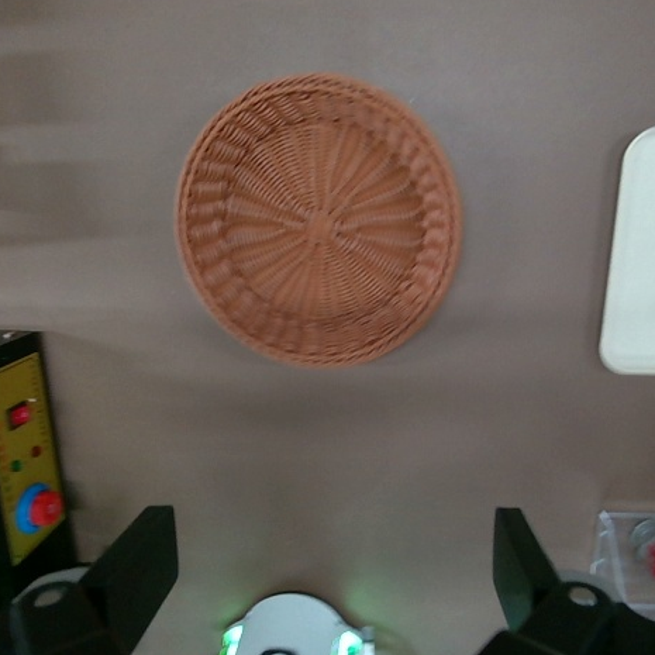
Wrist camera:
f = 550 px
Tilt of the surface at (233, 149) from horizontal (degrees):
53 deg
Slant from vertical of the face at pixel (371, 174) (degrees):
87 deg
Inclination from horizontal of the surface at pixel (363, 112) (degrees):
62 deg
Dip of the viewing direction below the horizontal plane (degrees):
73 deg
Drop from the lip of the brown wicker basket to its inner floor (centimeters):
5 centimetres
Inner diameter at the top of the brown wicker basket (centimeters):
28 centimetres
